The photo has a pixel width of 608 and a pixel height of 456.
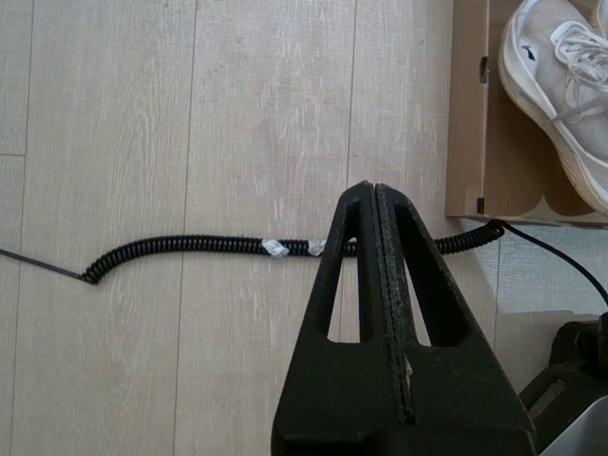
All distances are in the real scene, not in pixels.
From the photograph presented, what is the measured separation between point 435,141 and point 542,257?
0.216m

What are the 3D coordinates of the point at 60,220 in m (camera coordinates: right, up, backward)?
(-0.316, 0.010, -0.639)

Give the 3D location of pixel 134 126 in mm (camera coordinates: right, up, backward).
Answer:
(-221, 133, -638)

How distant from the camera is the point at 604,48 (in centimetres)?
48.8

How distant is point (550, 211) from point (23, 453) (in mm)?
760

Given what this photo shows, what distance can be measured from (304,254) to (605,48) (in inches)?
16.25

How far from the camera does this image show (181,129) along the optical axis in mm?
638

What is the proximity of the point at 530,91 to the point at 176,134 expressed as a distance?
17.26 inches

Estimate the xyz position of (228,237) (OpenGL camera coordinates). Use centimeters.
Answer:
(-9.8, -1.2, -62.9)

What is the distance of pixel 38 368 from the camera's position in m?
0.642

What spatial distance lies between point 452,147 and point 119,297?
47.5cm

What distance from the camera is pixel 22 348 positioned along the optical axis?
643mm

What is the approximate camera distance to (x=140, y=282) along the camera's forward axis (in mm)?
639

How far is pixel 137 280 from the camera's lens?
640 millimetres

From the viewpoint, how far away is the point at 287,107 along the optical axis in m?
0.638

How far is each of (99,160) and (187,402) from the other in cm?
33.5

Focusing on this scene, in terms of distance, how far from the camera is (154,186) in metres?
0.639

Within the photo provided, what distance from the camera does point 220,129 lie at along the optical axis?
639 millimetres
